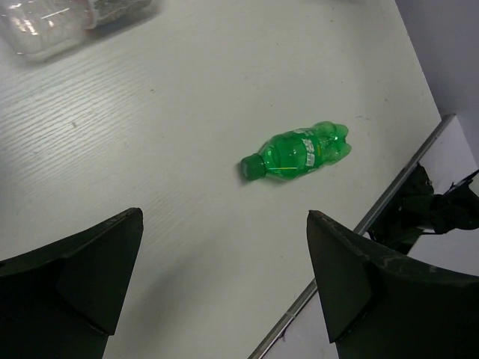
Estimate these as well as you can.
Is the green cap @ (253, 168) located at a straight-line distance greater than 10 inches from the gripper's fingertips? no
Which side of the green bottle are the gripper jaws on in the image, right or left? left
